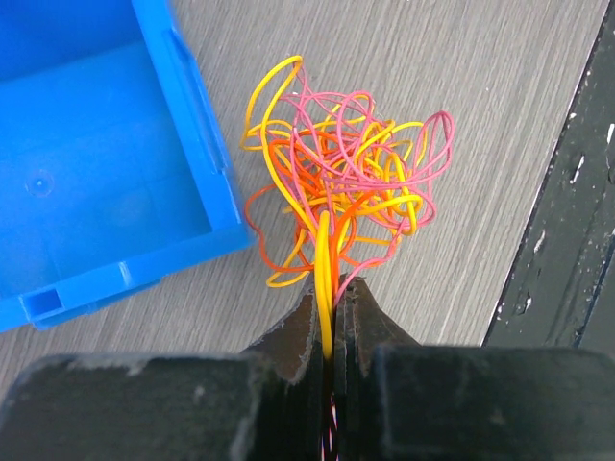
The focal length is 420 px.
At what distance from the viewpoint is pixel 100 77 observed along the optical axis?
26.2cm

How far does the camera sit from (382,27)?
26.2 centimetres

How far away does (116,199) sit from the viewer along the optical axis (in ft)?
0.864

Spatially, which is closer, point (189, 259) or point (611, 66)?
point (189, 259)

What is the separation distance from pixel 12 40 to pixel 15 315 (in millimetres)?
153

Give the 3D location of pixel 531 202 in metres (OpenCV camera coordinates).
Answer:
(0.150, -0.019, 0.263)

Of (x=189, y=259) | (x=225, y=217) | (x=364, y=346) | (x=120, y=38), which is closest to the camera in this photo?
(x=364, y=346)

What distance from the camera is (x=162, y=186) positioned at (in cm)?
26.3

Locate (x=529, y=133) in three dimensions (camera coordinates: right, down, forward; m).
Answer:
(0.148, -0.065, 0.262)

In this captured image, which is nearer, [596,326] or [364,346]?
[364,346]

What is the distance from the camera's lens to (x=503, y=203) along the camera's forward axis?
0.264 meters

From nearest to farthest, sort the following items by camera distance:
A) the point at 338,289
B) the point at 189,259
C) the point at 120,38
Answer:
the point at 338,289 → the point at 189,259 → the point at 120,38

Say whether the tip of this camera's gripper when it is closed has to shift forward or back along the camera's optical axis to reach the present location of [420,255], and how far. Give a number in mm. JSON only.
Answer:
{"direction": "forward", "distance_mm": 116}

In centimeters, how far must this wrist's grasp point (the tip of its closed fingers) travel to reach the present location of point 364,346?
6.9

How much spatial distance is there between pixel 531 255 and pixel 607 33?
0.159m

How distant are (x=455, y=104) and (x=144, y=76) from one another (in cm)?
19.5

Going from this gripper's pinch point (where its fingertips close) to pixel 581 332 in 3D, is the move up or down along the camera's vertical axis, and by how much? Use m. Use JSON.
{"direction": "down", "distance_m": 0.051}

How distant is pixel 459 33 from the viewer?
0.261m

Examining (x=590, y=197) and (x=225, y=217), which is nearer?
(x=225, y=217)

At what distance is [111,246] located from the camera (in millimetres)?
264

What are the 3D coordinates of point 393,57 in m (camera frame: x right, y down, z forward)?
(0.055, -0.111, 0.262)

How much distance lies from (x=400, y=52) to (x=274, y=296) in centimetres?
17.6

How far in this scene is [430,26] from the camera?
0.857 ft

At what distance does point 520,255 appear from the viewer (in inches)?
10.39

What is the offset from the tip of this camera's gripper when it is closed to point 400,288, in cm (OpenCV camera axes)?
(5.0, 1.9, 11.7)

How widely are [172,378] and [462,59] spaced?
0.927 ft

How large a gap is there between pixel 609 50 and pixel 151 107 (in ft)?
0.989
